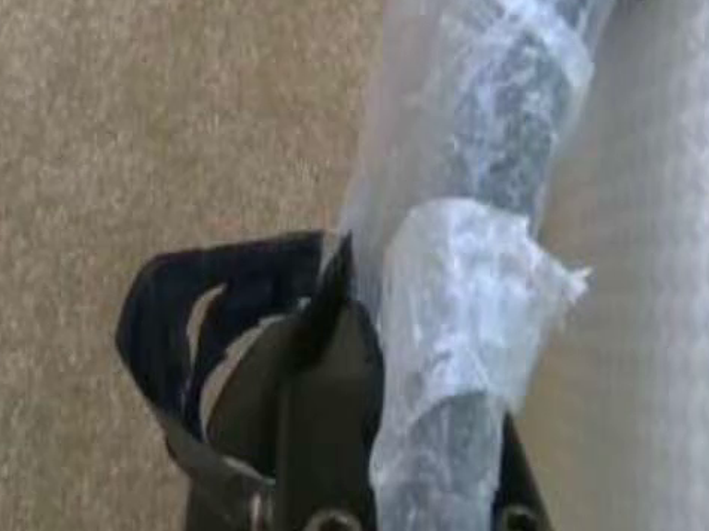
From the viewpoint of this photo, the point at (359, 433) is five inches away.
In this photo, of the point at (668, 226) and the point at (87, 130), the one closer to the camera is the point at (668, 226).
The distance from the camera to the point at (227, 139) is eighteen inches.
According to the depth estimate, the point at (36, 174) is fifteen inches from the camera.
